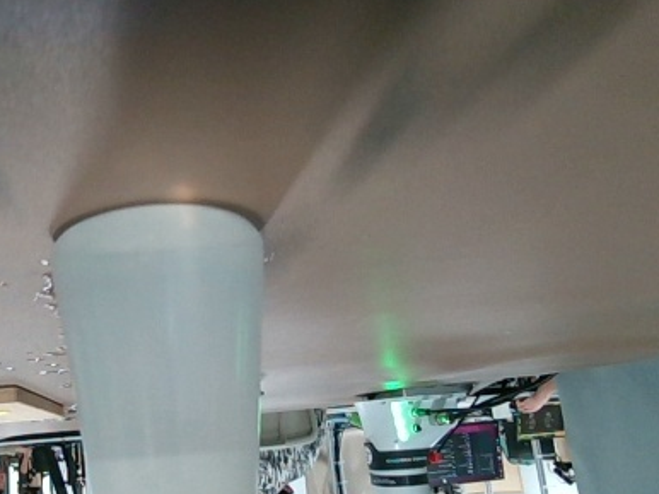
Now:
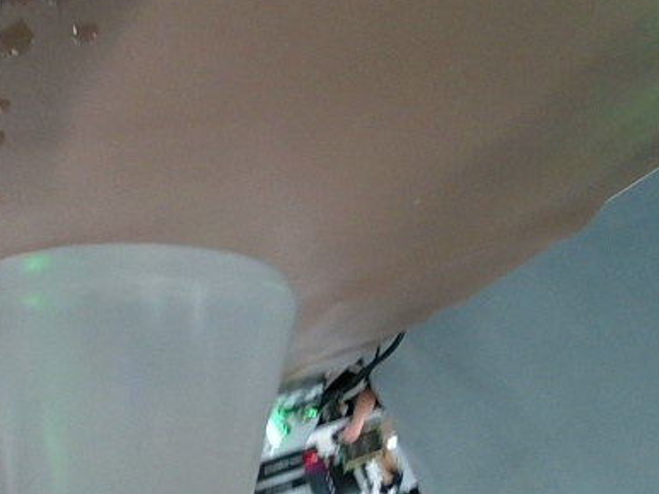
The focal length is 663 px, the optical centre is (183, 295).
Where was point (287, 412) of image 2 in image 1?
[421, 412]
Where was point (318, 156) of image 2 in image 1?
[369, 324]
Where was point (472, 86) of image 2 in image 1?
[522, 298]
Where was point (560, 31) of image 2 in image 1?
[612, 279]
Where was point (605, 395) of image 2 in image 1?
out of view
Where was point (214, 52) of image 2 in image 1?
hidden
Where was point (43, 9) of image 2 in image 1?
hidden
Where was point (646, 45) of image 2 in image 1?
out of view
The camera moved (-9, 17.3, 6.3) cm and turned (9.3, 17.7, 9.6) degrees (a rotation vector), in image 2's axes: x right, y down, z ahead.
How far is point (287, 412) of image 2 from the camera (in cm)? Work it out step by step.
Match in image 1: (421, 412)
Lens distortion: small
With the camera's turn undone = (421, 412) rotated by (-9.3, -17.7, -9.6) degrees = (236, 492)
Shift in y = 492 - 412 = 80 px
Pixels from centre = 492 - 295 = 197 px
Depth = (focal length * move down - pixels from centre * move ahead) / shift = (663 * 17.3 - 197 * 6.3) / 80 = (11469.9 - 1241.1) / 80 = 10228.8 / 80 = 127.9 cm
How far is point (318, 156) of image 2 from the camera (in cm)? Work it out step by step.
Match in image 1: (369, 324)
Lens distortion: small
With the camera's turn undone = (369, 324) rotated by (-9.3, -17.7, -9.6) degrees = (173, 417)
Shift in y = 417 - 156 = 261 px
Pixels from centre = 417 - 295 = 122 px
Depth = (focal length * move down - pixels from centre * move ahead) / shift = (663 * 17.3 - 122 * 6.3) / 261 = (11469.9 - 768.6) / 261 = 10701.3 / 261 = 41.0 cm
